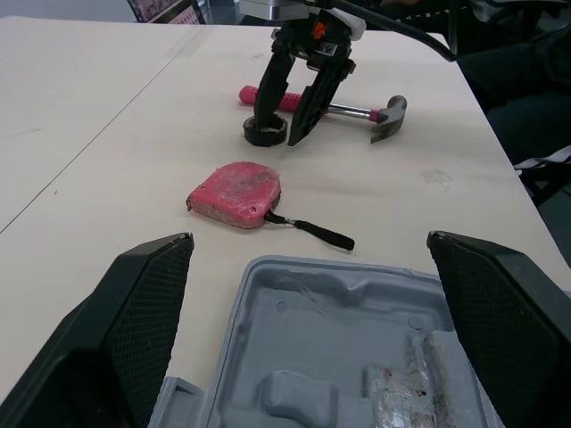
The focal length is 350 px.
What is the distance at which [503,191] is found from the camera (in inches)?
11.91

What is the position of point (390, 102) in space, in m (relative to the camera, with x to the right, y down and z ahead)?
(0.119, -0.124, 0.386)

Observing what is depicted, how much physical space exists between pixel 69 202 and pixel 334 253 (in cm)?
22.4

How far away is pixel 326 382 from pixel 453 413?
0.196 feet

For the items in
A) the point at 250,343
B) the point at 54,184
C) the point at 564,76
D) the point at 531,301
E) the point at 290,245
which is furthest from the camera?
the point at 564,76

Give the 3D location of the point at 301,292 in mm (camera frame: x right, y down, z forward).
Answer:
(12, 48, 219)

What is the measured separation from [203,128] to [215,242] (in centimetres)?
16.3

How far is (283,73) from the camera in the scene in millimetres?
319

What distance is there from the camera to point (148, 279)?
7.2 cm

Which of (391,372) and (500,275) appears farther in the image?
(391,372)

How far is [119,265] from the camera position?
0.072 meters

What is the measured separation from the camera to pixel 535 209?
28.5 centimetres

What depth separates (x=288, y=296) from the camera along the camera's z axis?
0.710 ft

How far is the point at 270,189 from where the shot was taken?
0.901 feet

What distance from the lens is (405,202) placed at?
0.291m

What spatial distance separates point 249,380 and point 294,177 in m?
0.183

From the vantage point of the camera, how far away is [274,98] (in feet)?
1.087

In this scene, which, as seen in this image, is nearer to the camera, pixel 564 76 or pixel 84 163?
pixel 84 163

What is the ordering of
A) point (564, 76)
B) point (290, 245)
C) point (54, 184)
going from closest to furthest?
point (290, 245) → point (54, 184) → point (564, 76)

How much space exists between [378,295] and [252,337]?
3.10 inches

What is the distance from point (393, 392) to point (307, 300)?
0.068 meters

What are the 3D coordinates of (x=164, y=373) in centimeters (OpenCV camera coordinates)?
(-2.7, 3.6, 8.1)
